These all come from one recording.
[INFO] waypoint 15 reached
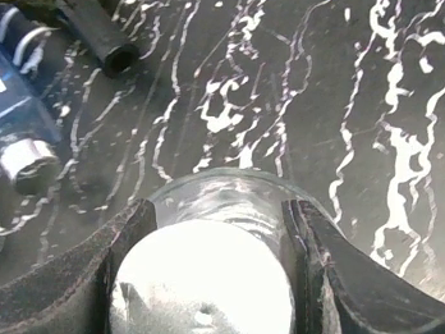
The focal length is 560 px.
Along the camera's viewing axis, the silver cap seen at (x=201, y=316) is 97 millimetres out.
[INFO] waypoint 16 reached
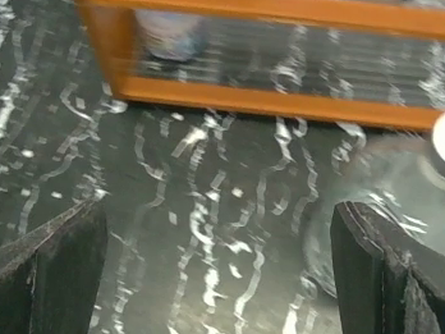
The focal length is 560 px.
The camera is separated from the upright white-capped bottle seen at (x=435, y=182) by 263 millimetres.
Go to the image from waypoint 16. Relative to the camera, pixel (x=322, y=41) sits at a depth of 540 millimetres.
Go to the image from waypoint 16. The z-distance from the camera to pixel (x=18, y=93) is 520 millimetres.
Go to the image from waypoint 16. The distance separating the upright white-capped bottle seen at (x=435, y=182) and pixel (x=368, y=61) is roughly 293 millimetres.
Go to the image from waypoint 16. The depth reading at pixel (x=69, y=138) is 504 millimetres.
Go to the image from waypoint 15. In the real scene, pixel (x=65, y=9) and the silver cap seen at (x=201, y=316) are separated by 359 millimetres, point to point.
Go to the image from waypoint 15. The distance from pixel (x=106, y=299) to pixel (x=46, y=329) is 25 millimetres.
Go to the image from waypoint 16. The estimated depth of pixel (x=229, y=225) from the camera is 476 millimetres.
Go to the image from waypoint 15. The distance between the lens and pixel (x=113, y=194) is 397 millimetres.
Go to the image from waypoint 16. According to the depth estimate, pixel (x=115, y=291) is 457 millimetres from the camera.
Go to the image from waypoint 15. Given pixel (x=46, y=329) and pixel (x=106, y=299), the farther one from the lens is pixel (x=106, y=299).
